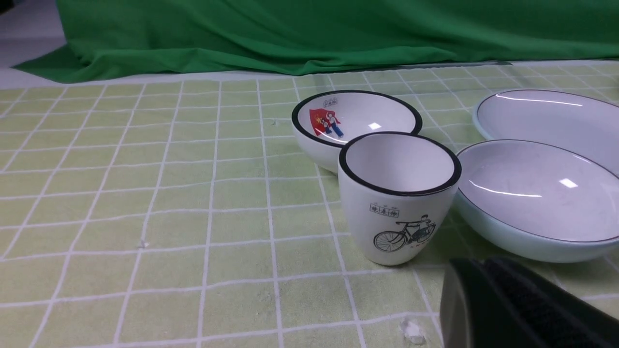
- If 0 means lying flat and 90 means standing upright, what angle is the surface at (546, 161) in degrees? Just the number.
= 71
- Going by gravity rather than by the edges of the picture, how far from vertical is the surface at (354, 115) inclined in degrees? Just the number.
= 20
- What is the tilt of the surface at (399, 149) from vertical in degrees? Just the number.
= 17
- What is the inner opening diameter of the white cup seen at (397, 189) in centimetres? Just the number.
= 7.0
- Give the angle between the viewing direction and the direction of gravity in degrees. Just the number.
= 55
